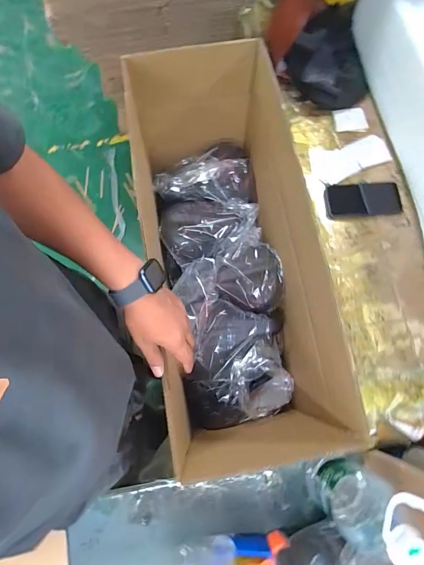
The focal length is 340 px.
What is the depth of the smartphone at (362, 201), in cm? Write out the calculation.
Opposite edges: (324, 203), (400, 198)
Physical span parallel to the image plane ≈ 17.0 cm
Span in pixels = sqrt((400 - 324)^2 + (203 - 198)^2) = 76 px
Distance = focal length * physical span / span in pixels = 340 * 17.0 / 76 = 76.1 cm
